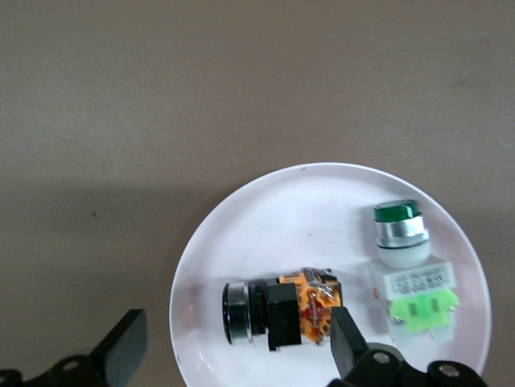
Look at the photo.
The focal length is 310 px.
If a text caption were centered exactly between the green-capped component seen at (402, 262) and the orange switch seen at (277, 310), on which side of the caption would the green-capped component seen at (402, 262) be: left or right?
Right
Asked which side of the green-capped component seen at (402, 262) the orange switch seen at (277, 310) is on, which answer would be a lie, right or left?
Right
